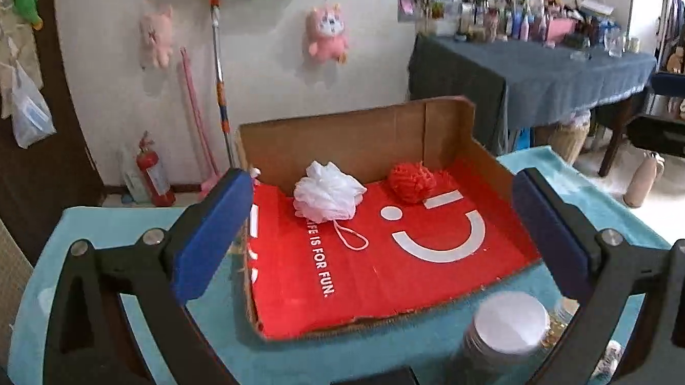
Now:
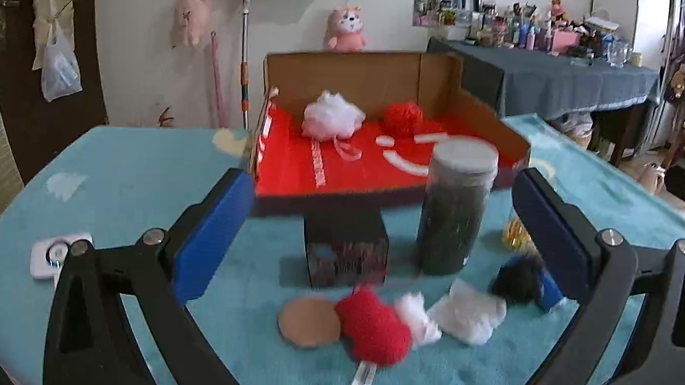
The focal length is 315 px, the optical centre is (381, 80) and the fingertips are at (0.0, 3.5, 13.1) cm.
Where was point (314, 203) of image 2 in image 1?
[325, 332]
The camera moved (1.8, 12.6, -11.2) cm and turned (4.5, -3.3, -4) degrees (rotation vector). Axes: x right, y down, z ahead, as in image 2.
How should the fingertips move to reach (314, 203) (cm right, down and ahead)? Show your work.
In image 1: (325, 332)
Lens distortion: too large to triangulate
Estimated depth ≈ 32.4 cm
Right of the camera ≈ -7.5 cm
Down from the camera ≈ 13.7 cm
From the fingertips = (right, down, depth) - fingertips = (-7.5, 13.7, 32.4) - (0.0, 3.5, 13.1) = (-7.5, 10.2, 19.3) cm
If I closed now, would that point be between the fingertips? no
